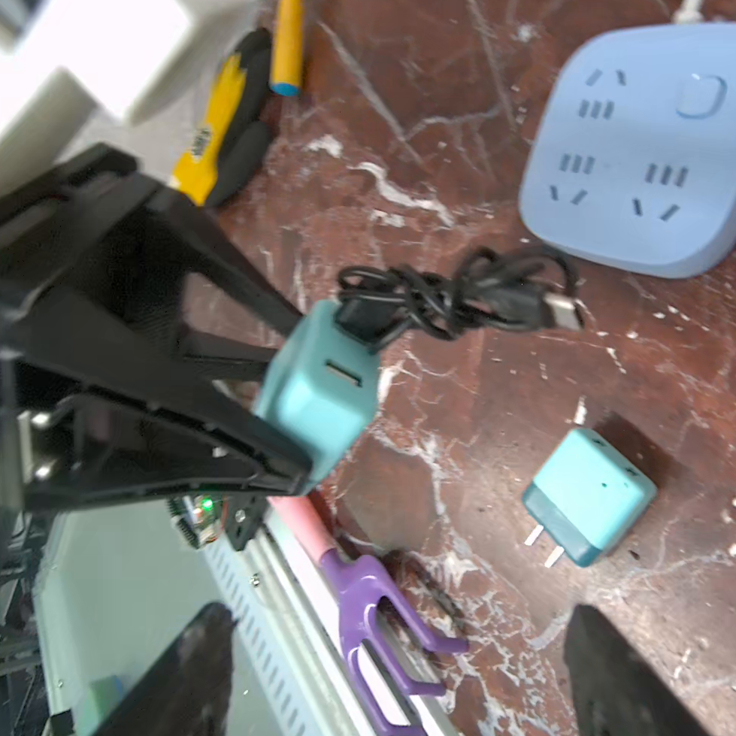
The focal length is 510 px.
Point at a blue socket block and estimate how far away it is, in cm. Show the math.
Position in the image: (588, 493)
Endpoints: (551, 536), (621, 455)
Apparent size = √((621 − 551)² + (536 − 455)²) = 107 px
True size ≈ 4.7 cm
Depth = focal length × true size ÷ apparent size = 510 × 4.7 ÷ 107 = 22.4 cm
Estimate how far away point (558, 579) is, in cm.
25.6
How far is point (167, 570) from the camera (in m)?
0.535
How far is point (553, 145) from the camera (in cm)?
25.7
